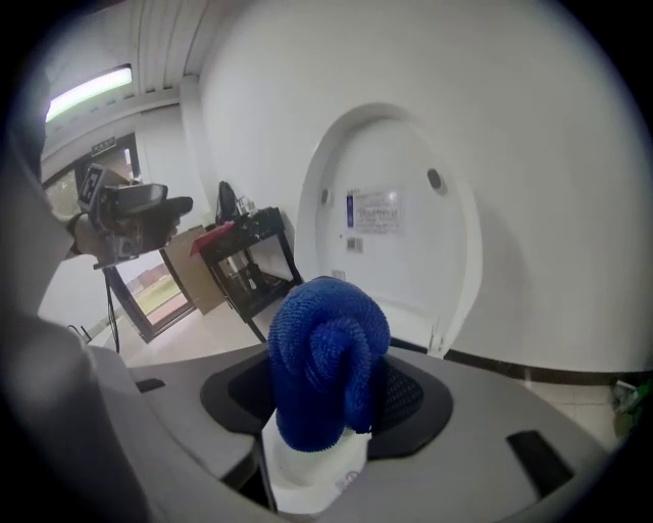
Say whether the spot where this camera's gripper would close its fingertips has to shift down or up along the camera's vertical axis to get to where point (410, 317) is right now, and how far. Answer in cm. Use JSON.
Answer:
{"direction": "down", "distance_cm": 8.5}

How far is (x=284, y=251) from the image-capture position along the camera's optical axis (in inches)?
43.70

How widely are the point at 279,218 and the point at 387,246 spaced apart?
82.5cm

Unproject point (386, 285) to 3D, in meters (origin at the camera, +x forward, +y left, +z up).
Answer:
(0.381, -0.151, -0.063)

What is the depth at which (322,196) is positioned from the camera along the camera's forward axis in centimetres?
41.8

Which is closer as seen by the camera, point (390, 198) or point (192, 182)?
point (390, 198)

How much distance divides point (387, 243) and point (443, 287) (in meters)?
0.16

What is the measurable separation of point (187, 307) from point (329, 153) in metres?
2.70

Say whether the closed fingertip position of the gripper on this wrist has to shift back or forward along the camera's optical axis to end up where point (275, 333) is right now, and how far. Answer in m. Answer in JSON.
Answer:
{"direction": "back", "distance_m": 0.031}

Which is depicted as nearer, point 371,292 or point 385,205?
point 385,205

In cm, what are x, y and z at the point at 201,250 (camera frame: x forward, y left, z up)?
(62.1, 60.7, 4.9)

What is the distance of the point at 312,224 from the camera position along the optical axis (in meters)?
0.46

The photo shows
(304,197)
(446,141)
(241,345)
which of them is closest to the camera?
(446,141)

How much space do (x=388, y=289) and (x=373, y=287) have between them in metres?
0.04

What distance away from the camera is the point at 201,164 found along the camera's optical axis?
3.687 ft

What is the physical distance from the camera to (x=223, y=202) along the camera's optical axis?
1.20 meters

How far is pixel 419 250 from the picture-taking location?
308 mm

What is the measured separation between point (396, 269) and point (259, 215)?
0.83m

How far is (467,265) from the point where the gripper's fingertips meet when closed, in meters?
0.31

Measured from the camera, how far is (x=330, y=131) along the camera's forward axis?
310 millimetres

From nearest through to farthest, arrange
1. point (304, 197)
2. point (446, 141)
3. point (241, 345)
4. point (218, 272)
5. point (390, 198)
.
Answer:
point (446, 141)
point (390, 198)
point (304, 197)
point (218, 272)
point (241, 345)

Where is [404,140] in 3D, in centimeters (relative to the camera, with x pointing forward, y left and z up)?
(24.9, -15.7, 24.7)

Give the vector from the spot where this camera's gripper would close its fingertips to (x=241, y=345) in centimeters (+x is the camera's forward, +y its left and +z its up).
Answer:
(105.2, 75.5, -69.5)

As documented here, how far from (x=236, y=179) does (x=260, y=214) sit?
1.678ft

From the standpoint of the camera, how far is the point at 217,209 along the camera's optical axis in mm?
1271

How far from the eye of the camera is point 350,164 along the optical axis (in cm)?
34.5

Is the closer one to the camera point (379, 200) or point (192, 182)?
point (379, 200)
